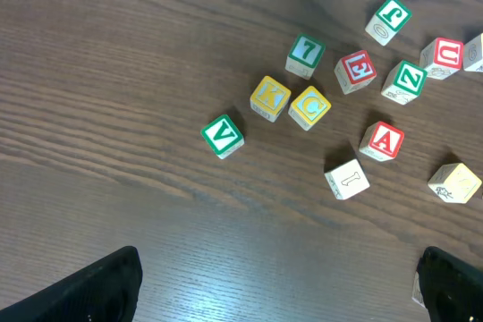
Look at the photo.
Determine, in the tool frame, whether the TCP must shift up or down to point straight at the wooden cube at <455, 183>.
down
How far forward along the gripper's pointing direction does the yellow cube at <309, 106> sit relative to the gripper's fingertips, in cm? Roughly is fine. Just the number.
21
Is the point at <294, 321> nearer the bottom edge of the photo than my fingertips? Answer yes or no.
yes
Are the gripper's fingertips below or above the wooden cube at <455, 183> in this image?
below
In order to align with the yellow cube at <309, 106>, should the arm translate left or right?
right
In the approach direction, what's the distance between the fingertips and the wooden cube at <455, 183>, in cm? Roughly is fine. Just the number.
18
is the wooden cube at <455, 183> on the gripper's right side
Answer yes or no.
yes
